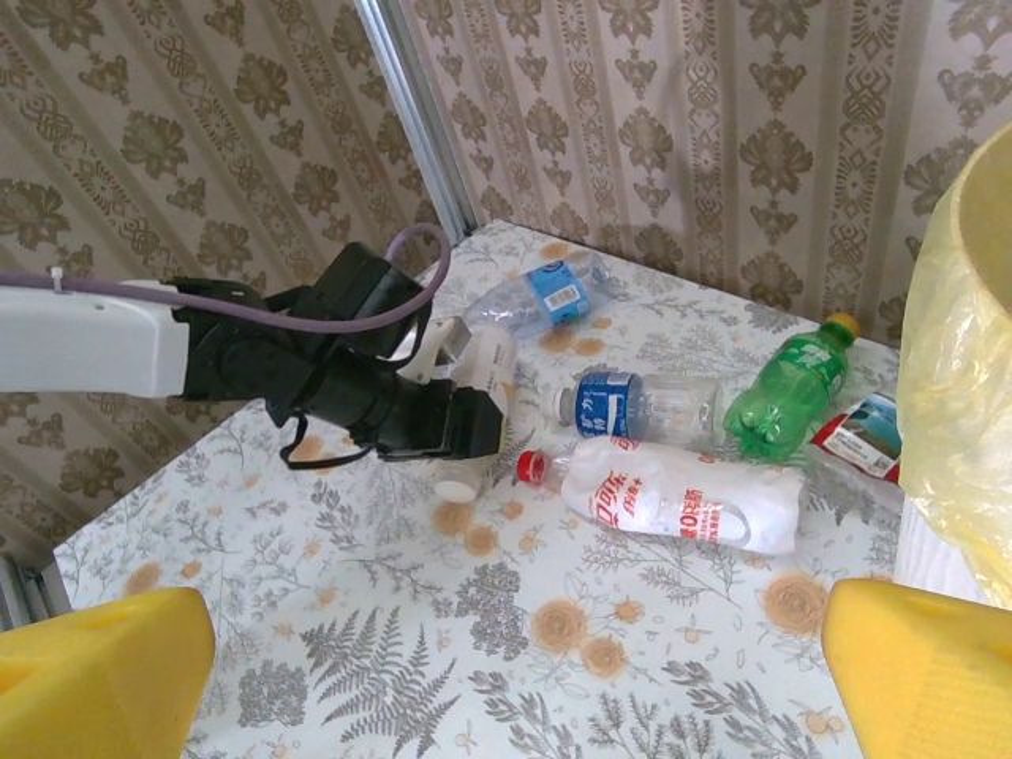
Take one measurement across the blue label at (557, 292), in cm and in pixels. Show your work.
Physical size ≈ 4.6 cm
Endpoints: (543, 301), (578, 280)
Apparent size = √((578 - 543)² + (301 - 280)²) = 41 px
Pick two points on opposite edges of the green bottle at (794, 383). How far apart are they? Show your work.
Physical size ≈ 6.0 cm
Endpoints: (768, 361), (826, 410)
Apparent size = √((826 - 768)² + (410 - 361)²) = 76 px
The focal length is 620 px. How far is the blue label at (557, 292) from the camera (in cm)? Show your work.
Depth = focal length × physical size / apparent size = 620 × 4.6 / 41 = 69.6 cm
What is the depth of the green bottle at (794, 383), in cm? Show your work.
Depth = focal length × physical size / apparent size = 620 × 6.0 / 76 = 48.9 cm
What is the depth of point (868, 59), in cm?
45.0
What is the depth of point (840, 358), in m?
0.51
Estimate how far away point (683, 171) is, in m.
0.63
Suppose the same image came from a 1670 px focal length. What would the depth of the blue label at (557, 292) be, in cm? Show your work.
Depth = focal length × physical size / apparent size = 1670 × 4.6 / 41 = 187.4 cm
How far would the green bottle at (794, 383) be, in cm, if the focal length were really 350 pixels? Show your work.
Depth = focal length × physical size / apparent size = 350 × 6.0 / 76 = 27.6 cm
